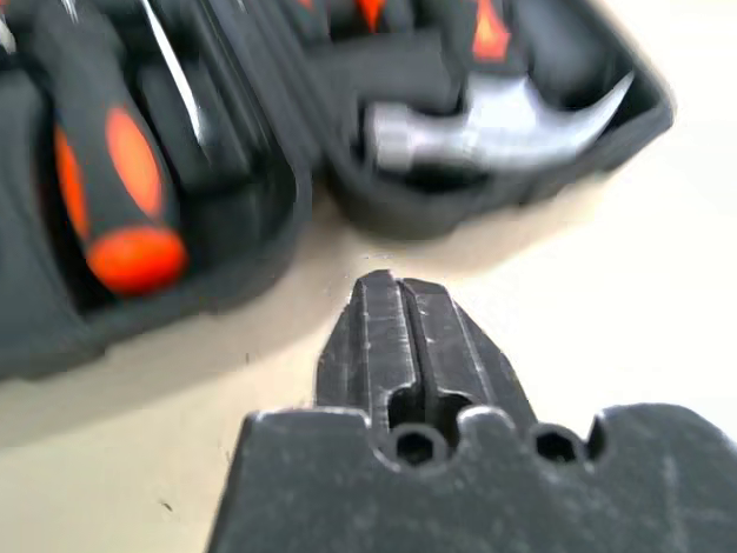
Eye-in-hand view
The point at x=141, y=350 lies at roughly 13.3 centimeters from the camera.
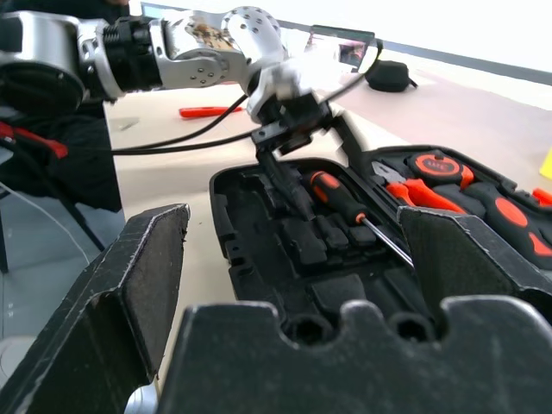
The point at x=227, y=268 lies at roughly 26.6 centimeters from the camera.
